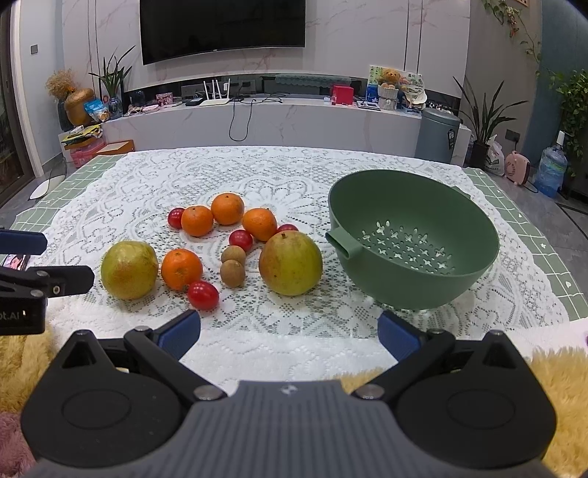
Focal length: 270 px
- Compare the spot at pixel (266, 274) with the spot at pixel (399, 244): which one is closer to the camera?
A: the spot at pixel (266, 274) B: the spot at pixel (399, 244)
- A
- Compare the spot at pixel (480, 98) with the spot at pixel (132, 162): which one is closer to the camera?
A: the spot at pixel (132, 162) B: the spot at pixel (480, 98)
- A
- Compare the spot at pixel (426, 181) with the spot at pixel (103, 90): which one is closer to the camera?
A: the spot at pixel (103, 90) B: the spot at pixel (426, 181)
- B
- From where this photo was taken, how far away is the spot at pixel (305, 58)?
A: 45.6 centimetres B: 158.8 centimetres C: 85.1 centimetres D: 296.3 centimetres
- B
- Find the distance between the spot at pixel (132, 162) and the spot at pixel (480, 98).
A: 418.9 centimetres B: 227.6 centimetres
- B
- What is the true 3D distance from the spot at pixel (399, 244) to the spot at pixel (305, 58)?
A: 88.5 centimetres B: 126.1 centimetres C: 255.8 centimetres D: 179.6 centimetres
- D
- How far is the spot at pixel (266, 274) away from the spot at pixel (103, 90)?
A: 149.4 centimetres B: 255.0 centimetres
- B
